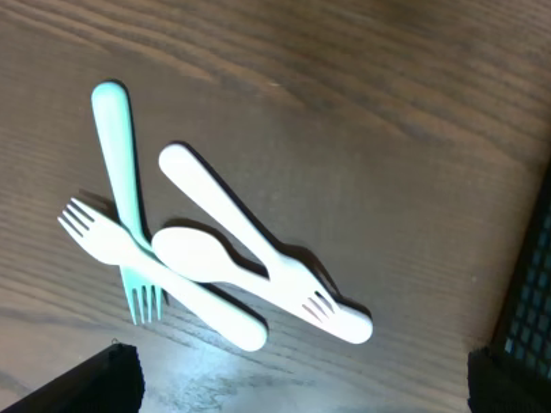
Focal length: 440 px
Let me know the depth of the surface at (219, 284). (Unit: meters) Somewhere near 0.306 m.
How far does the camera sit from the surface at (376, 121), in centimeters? Approximately 30.0 cm.
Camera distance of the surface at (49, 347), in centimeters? I'd estimate 31.2 cm.
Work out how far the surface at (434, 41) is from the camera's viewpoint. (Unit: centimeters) I'd say 29.7 cm.
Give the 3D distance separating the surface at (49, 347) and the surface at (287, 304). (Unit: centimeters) Just about 16.9 cm.
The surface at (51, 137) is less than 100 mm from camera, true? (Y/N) N.
